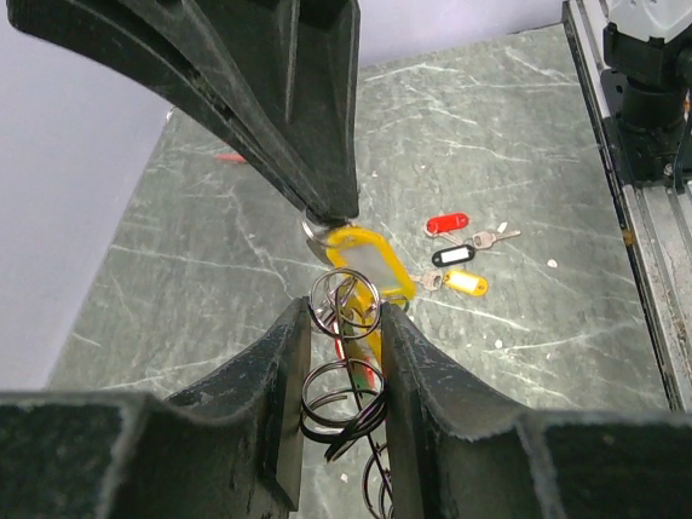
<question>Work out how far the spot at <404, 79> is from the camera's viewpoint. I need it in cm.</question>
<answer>74.8 cm.</answer>
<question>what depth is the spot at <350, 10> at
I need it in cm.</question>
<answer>16.5 cm.</answer>
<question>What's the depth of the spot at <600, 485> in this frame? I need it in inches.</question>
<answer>1.2 in.</answer>
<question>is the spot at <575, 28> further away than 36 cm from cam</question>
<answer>Yes.</answer>
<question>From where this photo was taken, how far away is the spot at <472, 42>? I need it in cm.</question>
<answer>74.6 cm.</answer>
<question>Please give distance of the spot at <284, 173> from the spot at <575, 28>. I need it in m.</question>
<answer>0.729 m.</answer>
